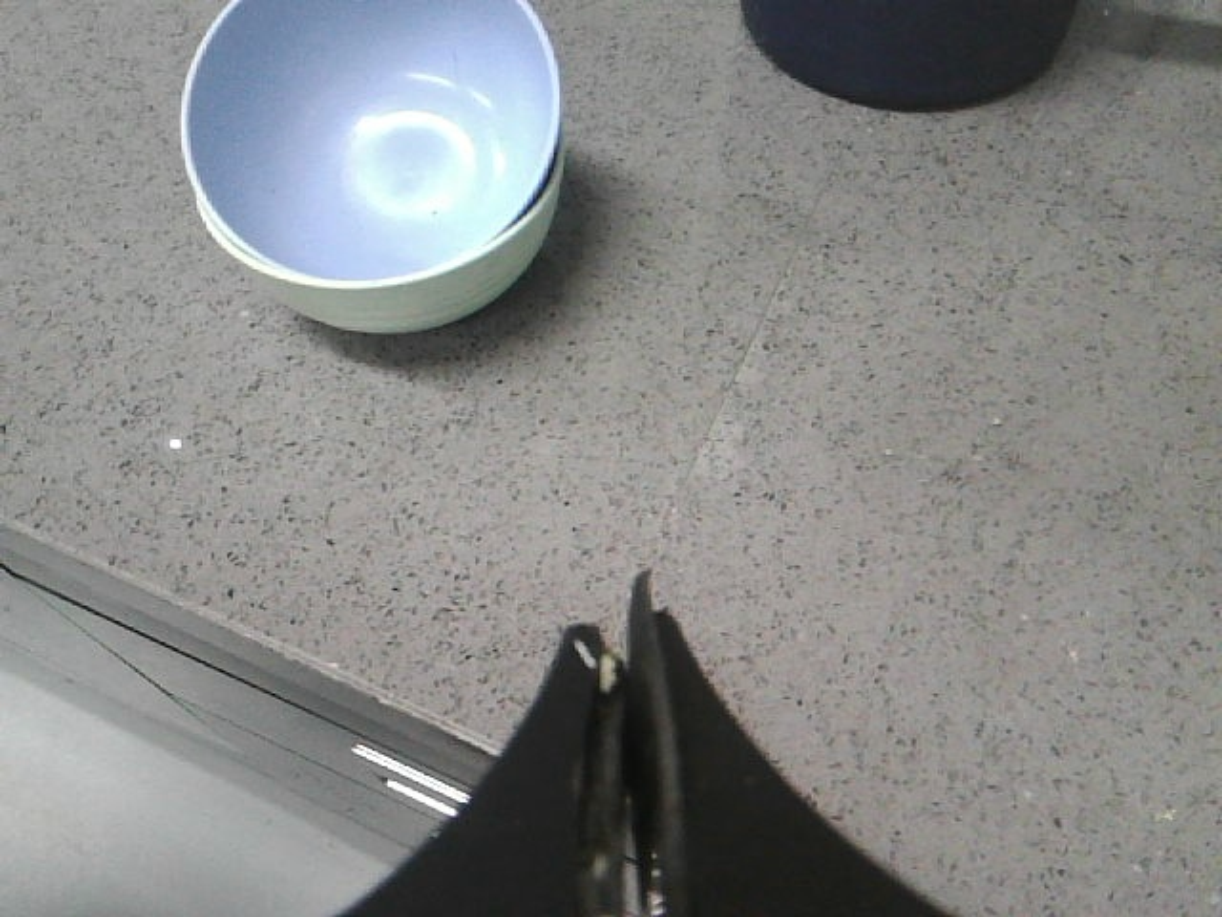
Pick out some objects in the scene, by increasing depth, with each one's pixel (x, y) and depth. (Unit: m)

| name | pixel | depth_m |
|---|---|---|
| light green bowl | [447, 293] | 0.322 |
| light blue bowl | [335, 140] | 0.373 |
| black pot | [884, 54] | 0.408 |

